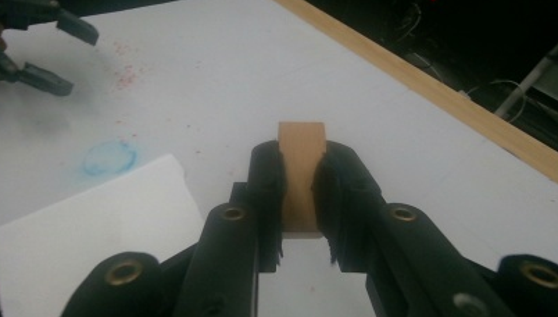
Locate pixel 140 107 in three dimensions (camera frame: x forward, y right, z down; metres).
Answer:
(0.346, -0.160, -0.058)

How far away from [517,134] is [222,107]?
0.411 m

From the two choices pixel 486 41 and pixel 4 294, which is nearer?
pixel 4 294

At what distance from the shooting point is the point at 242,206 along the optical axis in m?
0.073

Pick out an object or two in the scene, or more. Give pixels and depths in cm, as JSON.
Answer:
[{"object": "small wooden block", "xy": [301, 174], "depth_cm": 9.6}]

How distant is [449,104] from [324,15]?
0.305 metres

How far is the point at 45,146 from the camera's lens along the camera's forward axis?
0.294m

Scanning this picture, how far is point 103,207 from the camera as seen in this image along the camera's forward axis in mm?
259

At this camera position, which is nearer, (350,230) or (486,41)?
(350,230)

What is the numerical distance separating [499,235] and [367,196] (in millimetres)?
295

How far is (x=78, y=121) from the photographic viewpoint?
32.0cm

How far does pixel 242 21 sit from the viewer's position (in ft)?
1.681

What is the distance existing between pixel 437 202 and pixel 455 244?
1.78 inches

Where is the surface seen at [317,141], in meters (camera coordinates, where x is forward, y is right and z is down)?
(0.100, 0.013, -0.006)

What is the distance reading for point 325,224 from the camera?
8.7cm

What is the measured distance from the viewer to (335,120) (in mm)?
373

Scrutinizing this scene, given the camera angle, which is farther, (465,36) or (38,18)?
(465,36)

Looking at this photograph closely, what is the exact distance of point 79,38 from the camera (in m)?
0.336
